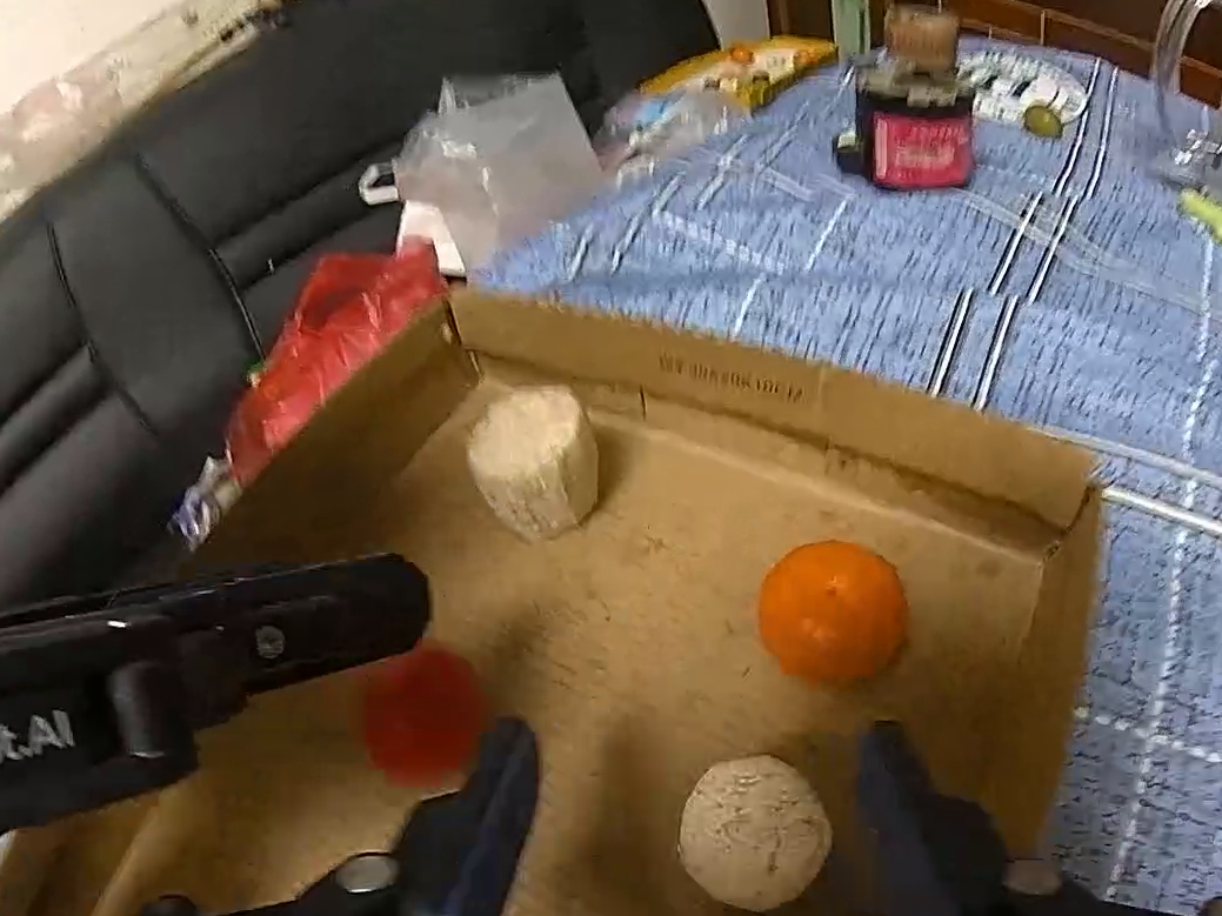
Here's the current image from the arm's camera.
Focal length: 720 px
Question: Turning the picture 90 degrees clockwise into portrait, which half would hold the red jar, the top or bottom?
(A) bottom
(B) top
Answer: A

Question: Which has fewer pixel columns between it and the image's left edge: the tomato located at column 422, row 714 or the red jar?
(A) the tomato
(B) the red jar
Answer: A

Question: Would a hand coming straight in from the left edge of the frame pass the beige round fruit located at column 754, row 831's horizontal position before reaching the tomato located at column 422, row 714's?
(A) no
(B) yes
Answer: A

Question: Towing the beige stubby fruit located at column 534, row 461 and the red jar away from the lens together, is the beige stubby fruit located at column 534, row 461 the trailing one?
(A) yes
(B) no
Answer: A

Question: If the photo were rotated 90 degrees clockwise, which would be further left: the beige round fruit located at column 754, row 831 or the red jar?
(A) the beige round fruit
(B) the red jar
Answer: A

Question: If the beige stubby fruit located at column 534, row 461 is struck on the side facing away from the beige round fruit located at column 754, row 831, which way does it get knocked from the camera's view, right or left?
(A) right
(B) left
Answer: A

